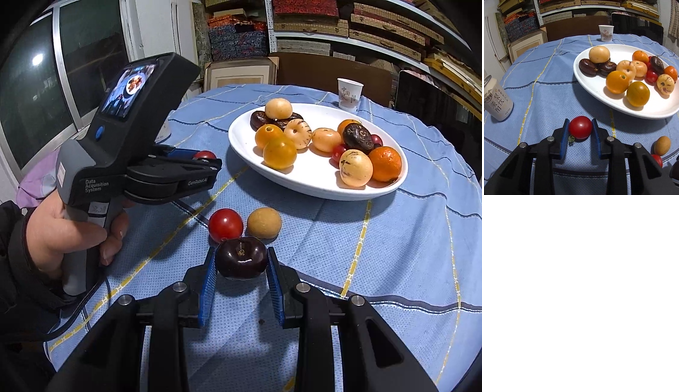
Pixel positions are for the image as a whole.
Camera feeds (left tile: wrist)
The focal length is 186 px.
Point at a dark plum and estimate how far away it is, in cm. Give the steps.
Position in the image: (241, 261)
Opposite edges: (214, 258), (267, 258)
Apparent size = 267 - 214 = 53 px
True size ≈ 3.2 cm
Depth = focal length × true size / apparent size = 186 × 3.2 / 53 = 11.2 cm
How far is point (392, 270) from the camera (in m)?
0.117
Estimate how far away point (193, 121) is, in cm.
37.6
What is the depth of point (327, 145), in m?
0.213
